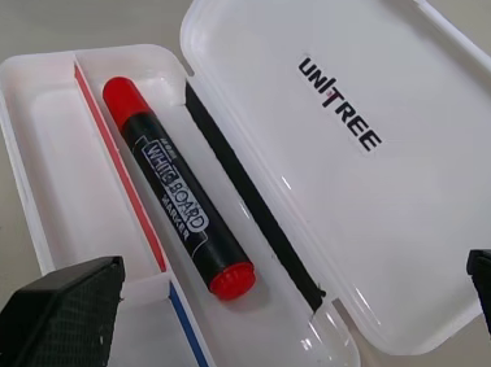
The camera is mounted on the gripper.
What is the distance between the camera and the red marker in meters? Roughly is fine. Format: JSON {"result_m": 0.18}
What is the distance between the camera and the lid at (396, 153) in meters? Roughly is fine. Format: JSON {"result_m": 0.18}
